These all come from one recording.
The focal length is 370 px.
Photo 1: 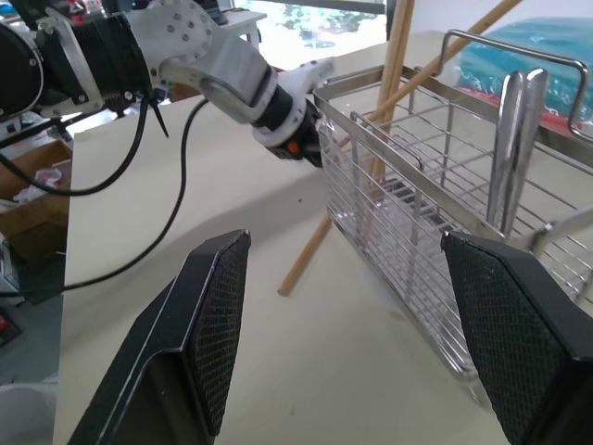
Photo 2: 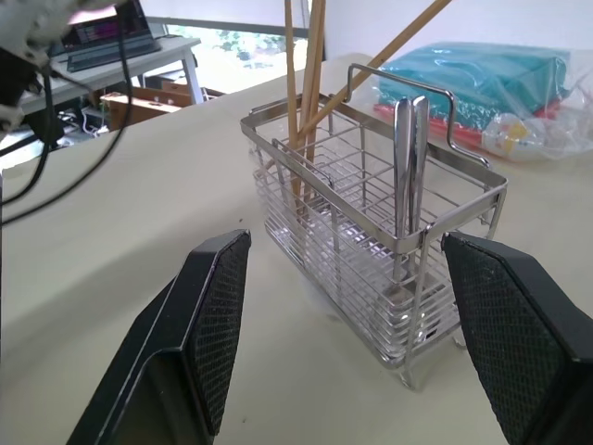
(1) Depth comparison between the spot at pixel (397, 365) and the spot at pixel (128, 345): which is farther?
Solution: The more distant is the spot at pixel (397, 365).
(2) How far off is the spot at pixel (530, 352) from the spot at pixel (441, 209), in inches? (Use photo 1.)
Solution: The distance is about 4.8 inches.
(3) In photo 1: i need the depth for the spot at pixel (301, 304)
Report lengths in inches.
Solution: It's roughly 12.2 inches from the lens.
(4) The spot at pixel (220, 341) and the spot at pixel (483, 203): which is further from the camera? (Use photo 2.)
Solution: That would be the spot at pixel (483, 203).
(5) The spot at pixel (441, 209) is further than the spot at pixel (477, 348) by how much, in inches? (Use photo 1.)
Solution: Something like 3.8 inches.
